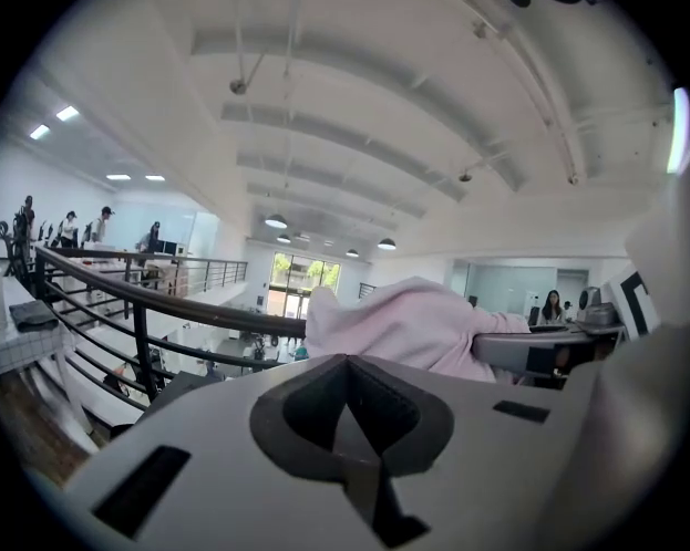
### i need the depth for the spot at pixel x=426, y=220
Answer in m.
About 4.845 meters from the camera.

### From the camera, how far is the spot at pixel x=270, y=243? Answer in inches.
Maybe 244.3 inches.

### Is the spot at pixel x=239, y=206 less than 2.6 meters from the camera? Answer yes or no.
no

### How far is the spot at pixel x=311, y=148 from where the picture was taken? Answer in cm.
300.2 centimeters or so.

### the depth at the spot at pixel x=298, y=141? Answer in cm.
Roughly 277.7 centimeters.

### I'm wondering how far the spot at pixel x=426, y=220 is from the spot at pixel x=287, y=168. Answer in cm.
Roughly 430.5 centimeters in a straight line.

